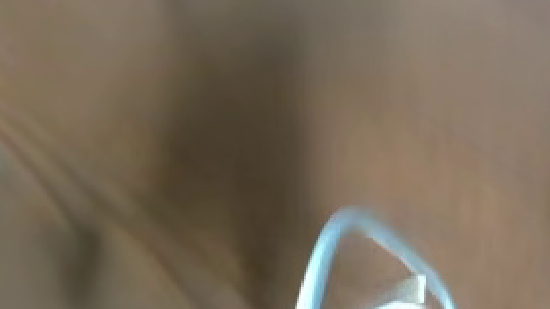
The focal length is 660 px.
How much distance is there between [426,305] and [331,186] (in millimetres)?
80

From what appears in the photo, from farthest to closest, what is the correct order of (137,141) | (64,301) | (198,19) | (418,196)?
1. (198,19)
2. (137,141)
3. (64,301)
4. (418,196)

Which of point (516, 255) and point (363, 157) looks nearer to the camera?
point (516, 255)

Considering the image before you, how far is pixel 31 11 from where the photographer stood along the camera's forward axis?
466mm

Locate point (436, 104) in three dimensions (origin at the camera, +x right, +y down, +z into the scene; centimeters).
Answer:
(8.5, -2.6, 35.0)

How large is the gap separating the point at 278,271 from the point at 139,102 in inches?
5.62

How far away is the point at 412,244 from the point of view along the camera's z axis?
1.050ft

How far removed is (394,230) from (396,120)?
6.2 centimetres

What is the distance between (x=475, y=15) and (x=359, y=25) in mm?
64

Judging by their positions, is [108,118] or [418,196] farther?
[108,118]

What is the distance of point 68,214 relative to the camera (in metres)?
0.38

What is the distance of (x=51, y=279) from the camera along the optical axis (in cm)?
36.6

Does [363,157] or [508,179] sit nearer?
[508,179]

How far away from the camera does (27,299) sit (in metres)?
0.36

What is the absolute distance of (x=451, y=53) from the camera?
1.186 ft

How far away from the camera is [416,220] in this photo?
1.066 ft

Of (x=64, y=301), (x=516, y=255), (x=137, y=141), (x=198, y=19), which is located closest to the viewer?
(x=516, y=255)

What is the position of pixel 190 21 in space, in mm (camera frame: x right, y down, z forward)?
(-53, -83, 423)

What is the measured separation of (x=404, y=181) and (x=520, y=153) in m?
0.06

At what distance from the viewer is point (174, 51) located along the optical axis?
1.363ft

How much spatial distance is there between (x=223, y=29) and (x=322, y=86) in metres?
0.08

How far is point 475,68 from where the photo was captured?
35.4 centimetres

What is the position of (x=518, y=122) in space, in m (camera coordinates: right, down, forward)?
(0.122, -0.015, 0.334)
